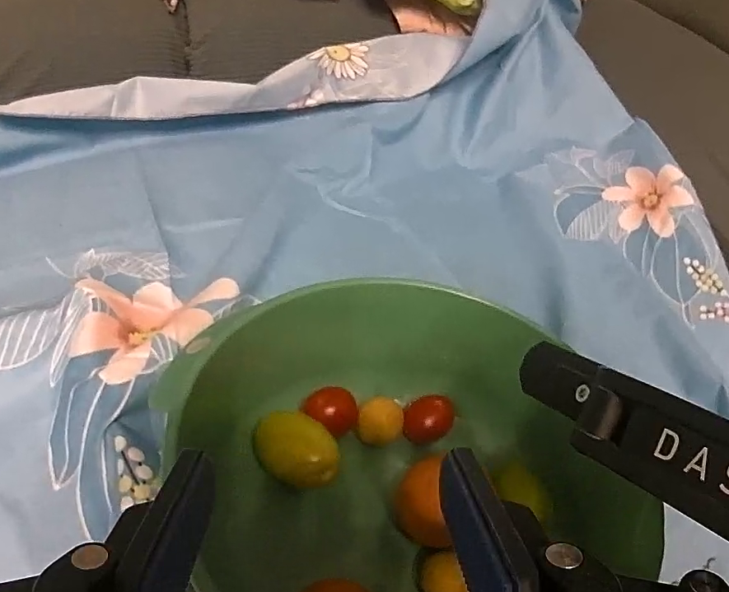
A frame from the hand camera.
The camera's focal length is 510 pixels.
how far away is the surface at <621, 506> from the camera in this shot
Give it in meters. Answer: I'd estimate 0.199 m.
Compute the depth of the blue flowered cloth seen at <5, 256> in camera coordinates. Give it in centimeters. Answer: Close to 31.5 cm.
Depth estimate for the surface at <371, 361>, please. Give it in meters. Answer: Maybe 0.275 m.
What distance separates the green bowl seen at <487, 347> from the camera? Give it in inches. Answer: It's about 10.6 in away.
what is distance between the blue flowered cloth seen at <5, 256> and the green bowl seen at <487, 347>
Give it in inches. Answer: Close to 13.6 in.
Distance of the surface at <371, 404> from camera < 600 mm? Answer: Yes
